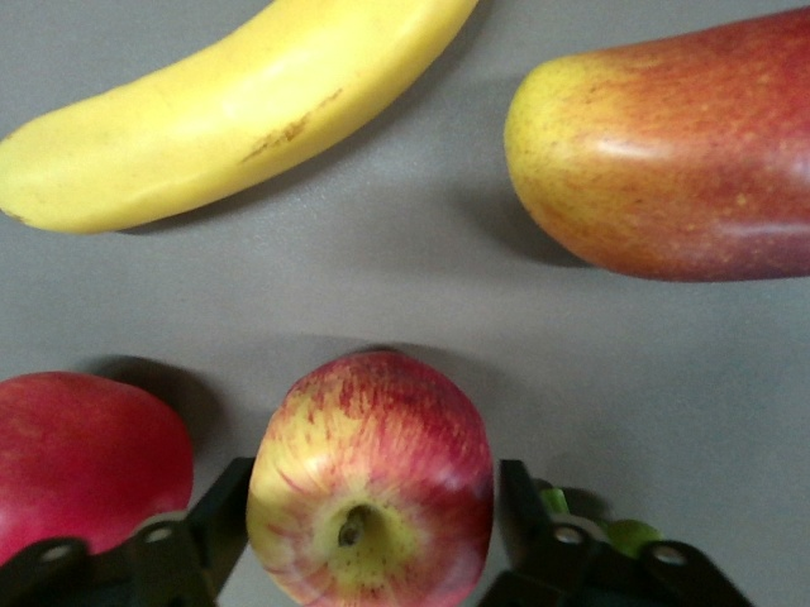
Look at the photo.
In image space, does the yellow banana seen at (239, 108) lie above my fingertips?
Yes.
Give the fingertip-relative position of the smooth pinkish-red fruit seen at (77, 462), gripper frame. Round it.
3 in to the left; 1 in up; 1 in back.
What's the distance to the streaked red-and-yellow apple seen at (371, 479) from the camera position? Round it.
5 in.
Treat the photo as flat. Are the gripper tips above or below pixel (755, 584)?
Above.
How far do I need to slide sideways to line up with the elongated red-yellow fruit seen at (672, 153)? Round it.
3 in to the right.
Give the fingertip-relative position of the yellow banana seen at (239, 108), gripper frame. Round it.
1 in to the left; 5 in up; 1 in back.
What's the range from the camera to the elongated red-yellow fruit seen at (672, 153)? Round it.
4 in.
